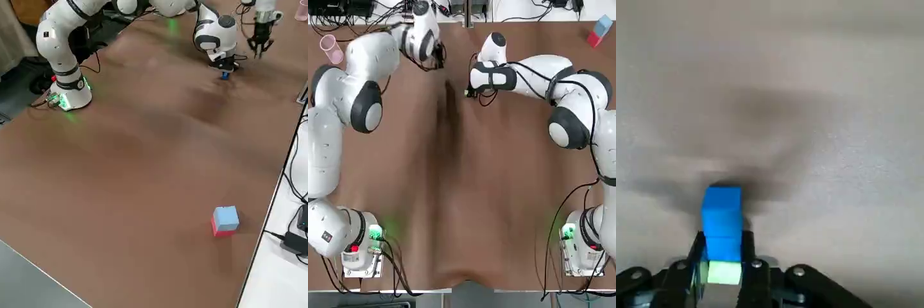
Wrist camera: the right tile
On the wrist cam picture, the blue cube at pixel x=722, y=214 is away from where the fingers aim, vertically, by 3.0 centimetres up.
